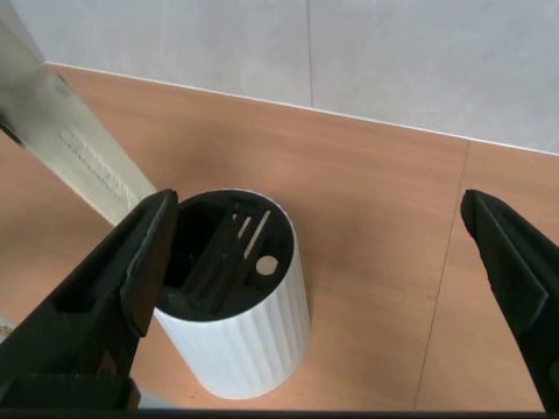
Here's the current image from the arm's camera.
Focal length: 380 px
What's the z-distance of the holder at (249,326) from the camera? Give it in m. 0.335
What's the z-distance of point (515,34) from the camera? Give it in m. 0.537
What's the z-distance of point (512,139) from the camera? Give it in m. 0.652
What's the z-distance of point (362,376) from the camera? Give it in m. 0.456
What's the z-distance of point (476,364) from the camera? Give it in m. 0.449
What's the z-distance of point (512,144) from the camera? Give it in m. 0.662
